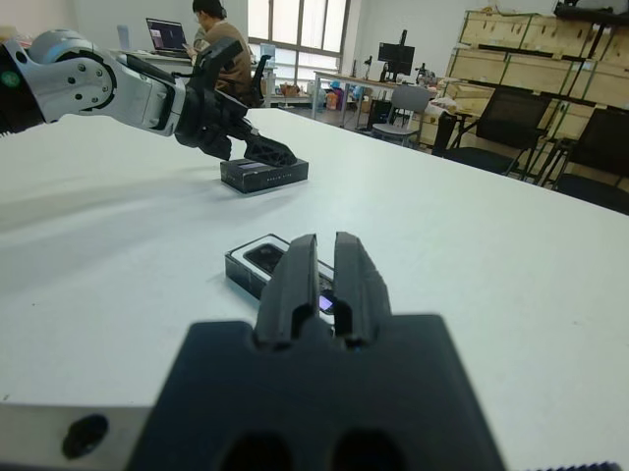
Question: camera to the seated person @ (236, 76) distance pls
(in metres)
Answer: I'd estimate 2.610 m.

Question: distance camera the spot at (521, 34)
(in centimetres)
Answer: 275.4 cm, roughly.

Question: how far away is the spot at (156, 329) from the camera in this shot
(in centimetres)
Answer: 18.2 cm or so.

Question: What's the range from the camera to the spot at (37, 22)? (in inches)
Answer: Roughly 95.7 in.

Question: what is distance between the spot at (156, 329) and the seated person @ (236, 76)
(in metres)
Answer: Close to 3.002 m.

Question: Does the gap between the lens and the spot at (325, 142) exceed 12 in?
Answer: Yes

